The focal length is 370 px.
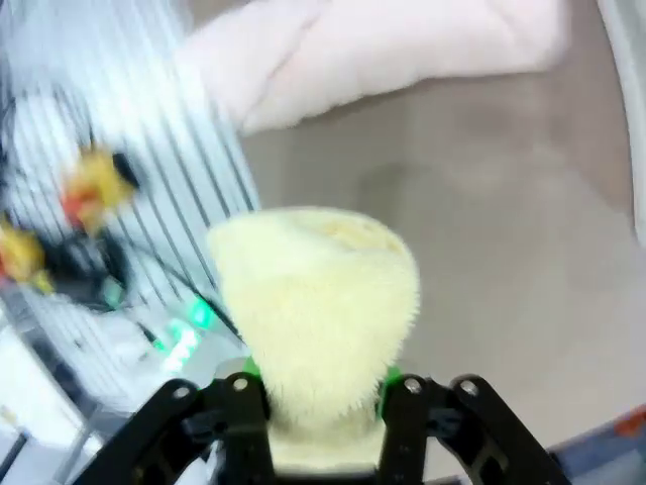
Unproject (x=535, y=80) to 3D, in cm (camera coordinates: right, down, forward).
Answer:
(15.1, -12.3, 21.3)

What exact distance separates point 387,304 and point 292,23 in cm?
14.0

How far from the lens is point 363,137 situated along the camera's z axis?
0.791ft

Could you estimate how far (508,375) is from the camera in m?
0.324

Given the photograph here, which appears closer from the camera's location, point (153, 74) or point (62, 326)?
point (153, 74)

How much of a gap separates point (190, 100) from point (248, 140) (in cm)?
18.2

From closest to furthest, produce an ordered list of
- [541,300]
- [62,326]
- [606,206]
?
[606,206] → [541,300] → [62,326]

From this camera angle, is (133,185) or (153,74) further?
(133,185)

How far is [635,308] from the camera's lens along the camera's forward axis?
28.5 cm

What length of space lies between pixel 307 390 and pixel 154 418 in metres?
0.046

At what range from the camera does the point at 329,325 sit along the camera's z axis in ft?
0.344

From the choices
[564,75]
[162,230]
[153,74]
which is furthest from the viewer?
[162,230]

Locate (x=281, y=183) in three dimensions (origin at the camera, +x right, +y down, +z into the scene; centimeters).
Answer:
(-3.1, -4.8, 25.7)

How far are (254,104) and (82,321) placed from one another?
518mm

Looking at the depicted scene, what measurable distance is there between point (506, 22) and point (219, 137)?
1.056 feet

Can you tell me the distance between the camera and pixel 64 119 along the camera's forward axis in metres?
0.372

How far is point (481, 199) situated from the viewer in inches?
9.98

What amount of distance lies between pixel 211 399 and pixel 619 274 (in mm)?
359

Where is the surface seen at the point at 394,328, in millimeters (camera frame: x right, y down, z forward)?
(21, 24, 110)

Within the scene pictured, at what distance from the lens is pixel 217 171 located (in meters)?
0.404

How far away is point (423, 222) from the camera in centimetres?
26.4

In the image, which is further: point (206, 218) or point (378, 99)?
point (206, 218)

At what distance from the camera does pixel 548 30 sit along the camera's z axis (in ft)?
0.479
